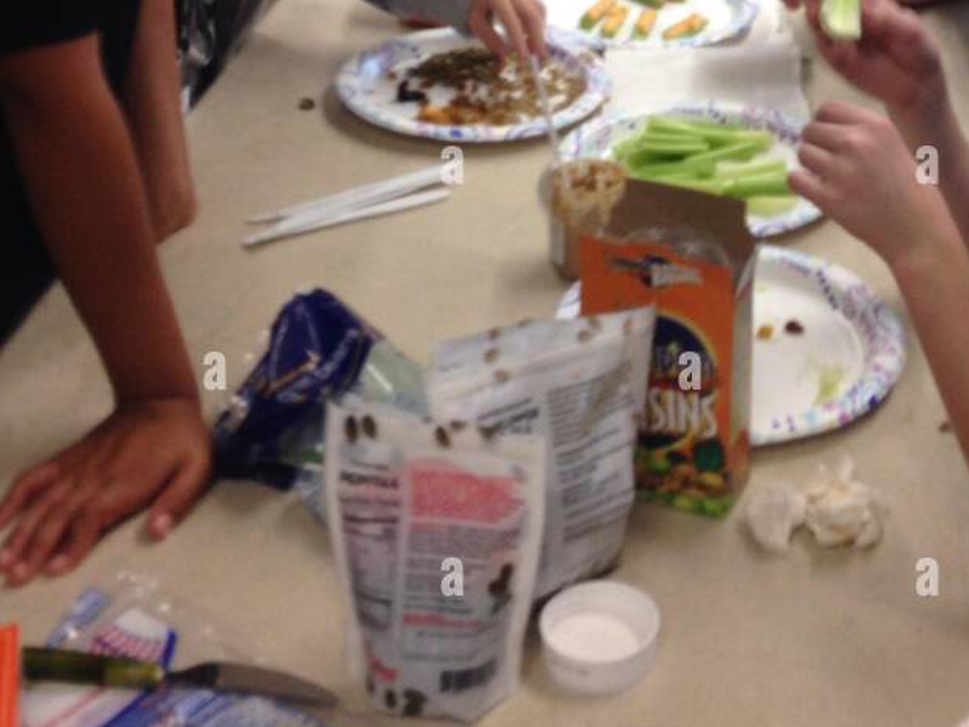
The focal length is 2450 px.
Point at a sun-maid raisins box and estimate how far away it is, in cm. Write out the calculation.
Pixel: (689, 334)
Edge pixels: (659, 186), (706, 515)
Size in pixels = sqrt((706 - 659)^2 + (515 - 186)^2) = 332 px
True size: about 17.7 cm
Distance = focal length * true size / size in pixels = 2450 * 17.7 / 332 = 130.6 cm
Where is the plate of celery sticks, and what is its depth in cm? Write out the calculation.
Pixel: (710, 157)
Edge pixels: (577, 129), (819, 214)
Size in pixels = sqrt((819 - 577)^2 + (214 - 129)^2) = 256 px
True size: about 17.2 cm
Distance = focal length * true size / size in pixels = 2450 * 17.2 / 256 = 164.6 cm
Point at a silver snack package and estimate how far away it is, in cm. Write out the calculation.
Pixel: (433, 558)
Edge pixels: (412, 418), (458, 719)
Size in pixels = sqrt((458 - 412)^2 + (719 - 418)^2) = 304 px
True size: about 14.5 cm
Distance = focal length * true size / size in pixels = 2450 * 14.5 / 304 = 116.9 cm
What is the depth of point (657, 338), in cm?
129.3
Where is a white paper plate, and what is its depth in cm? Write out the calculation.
Pixel: (819, 350)
Edge pixels: (572, 289), (898, 377)
Size in pixels = sqrt((898 - 572)^2 + (377 - 289)^2) = 338 px
True size: about 20.1 cm
Distance = focal length * true size / size in pixels = 2450 * 20.1 / 338 = 145.7 cm
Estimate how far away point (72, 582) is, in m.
1.267
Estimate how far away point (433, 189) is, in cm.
164.9
